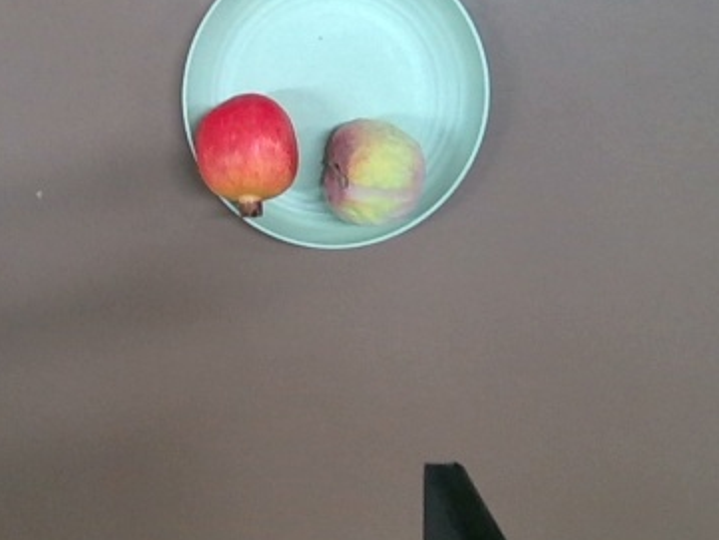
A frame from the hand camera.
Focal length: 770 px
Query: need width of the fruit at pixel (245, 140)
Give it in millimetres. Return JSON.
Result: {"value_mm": 74}
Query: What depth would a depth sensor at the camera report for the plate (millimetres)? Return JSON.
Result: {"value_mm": 577}
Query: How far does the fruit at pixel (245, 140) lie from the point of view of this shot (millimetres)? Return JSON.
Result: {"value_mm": 525}
